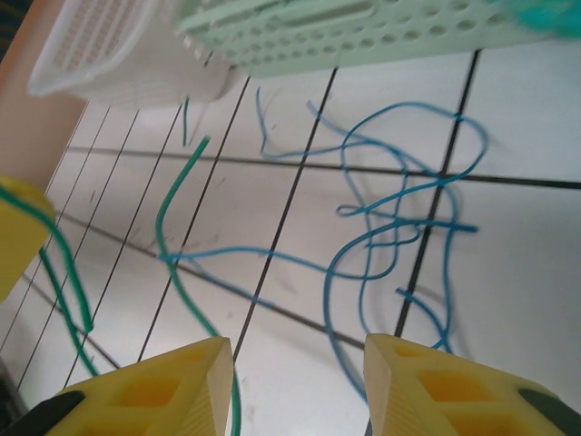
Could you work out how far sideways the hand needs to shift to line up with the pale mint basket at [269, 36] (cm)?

Left: 1.8 cm.

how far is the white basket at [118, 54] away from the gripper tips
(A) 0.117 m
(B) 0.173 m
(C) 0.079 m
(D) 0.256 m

D

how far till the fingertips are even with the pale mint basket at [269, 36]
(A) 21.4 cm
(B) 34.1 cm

A

